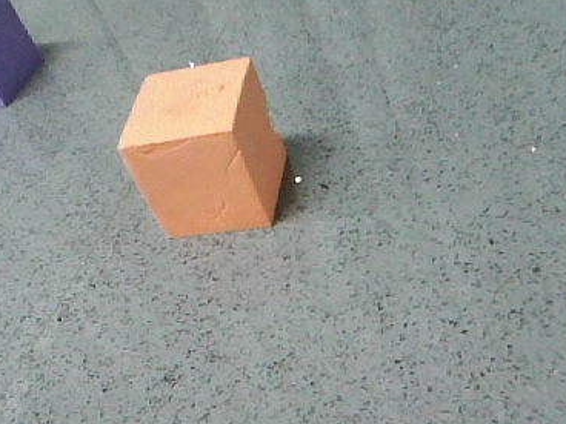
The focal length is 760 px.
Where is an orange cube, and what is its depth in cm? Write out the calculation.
Pixel: (200, 145)
Endpoints: (187, 69), (216, 231)
Apparent size = sqrt((216 - 187)^2 + (231 - 69)^2) = 165 px
Real size: about 8.3 cm
Distance = focal length * real size / apparent size = 760 * 8.3 / 165 = 38.2 cm
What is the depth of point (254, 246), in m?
0.386
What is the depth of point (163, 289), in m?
0.383
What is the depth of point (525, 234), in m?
0.342
